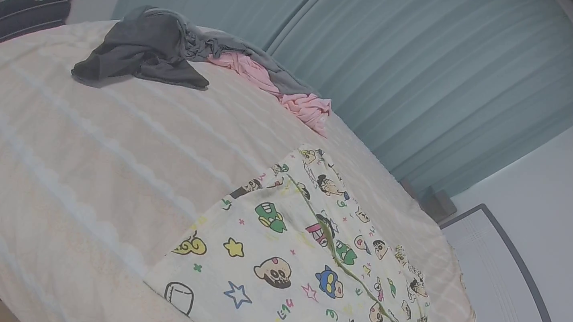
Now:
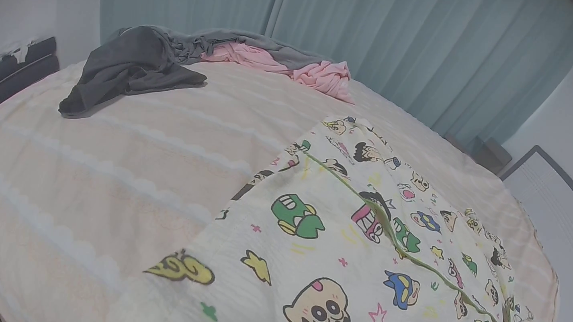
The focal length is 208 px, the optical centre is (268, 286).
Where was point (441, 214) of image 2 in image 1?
[374, 243]
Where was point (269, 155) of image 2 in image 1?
[247, 172]
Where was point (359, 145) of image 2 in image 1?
[321, 177]
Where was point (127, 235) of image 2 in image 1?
[127, 209]
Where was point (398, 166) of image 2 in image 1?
[346, 199]
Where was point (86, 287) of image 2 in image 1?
[86, 243]
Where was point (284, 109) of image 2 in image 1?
[266, 132]
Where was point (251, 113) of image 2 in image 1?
[239, 129]
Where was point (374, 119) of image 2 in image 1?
[339, 155]
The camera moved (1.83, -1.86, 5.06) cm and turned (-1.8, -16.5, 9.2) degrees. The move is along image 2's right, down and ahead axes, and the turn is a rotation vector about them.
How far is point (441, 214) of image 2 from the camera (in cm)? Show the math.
In image 1: (374, 243)
Lens distortion: too large to triangulate
Depth ≈ 29.4 cm
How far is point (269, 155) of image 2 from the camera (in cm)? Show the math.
In image 1: (247, 172)
Lens distortion: too large to triangulate
Depth ≈ 21.3 cm
